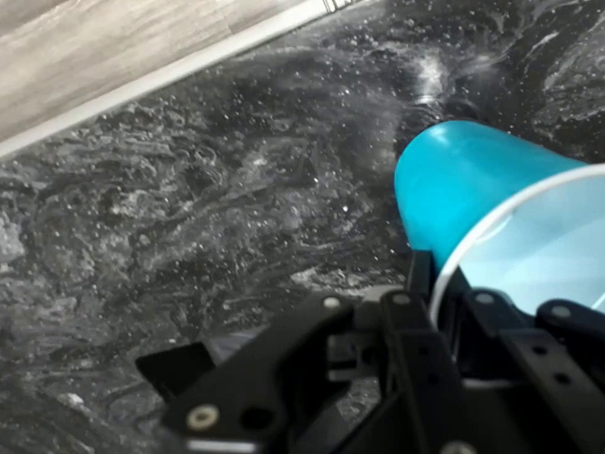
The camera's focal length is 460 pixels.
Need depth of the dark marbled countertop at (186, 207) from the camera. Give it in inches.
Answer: I'd say 12.1 in.
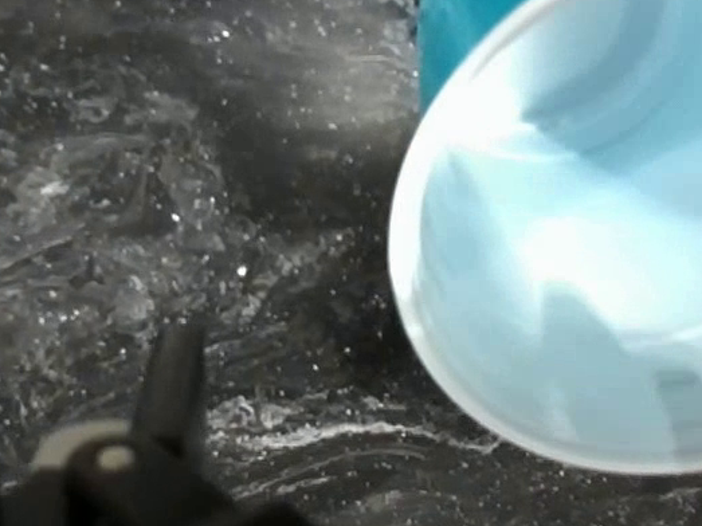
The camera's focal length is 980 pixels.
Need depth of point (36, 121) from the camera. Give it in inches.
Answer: I'd say 10.4 in.
